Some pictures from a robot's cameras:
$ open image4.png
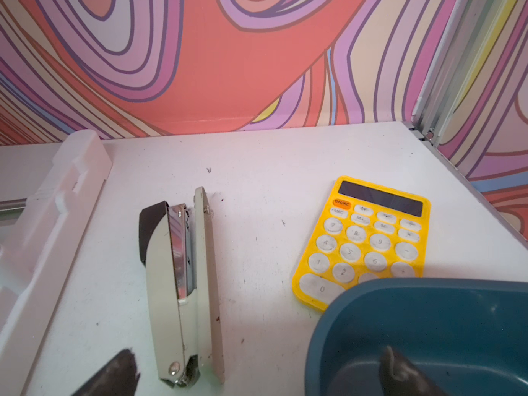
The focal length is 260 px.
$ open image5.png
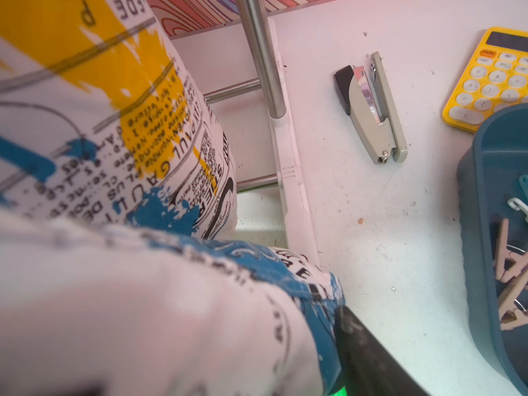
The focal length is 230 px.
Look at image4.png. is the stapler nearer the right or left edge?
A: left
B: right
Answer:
A
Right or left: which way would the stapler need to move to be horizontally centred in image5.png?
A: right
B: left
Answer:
B
